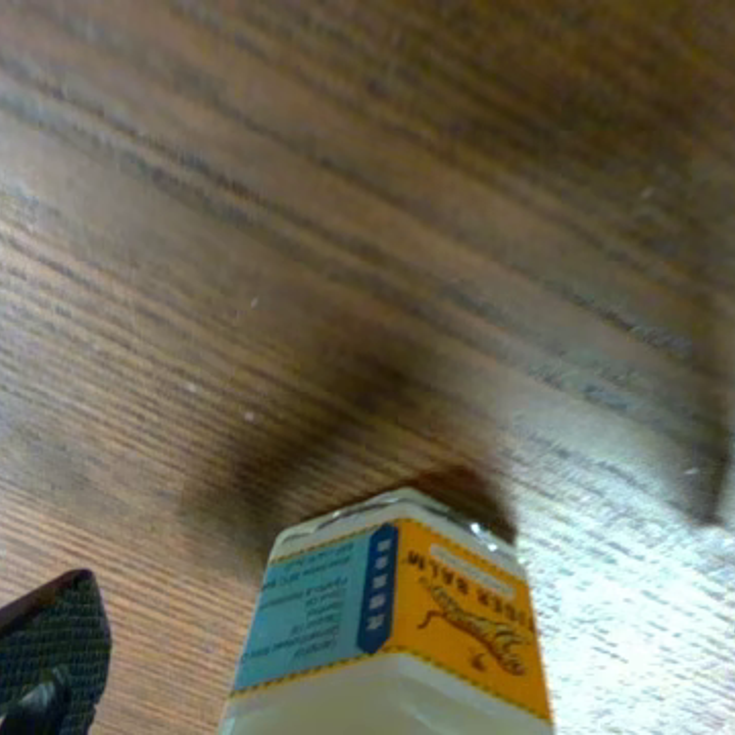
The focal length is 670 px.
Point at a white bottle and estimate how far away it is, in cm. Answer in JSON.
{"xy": [393, 646], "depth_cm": 7.3}
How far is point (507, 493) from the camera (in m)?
0.10
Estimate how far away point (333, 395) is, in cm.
9.4
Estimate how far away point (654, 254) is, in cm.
8.4
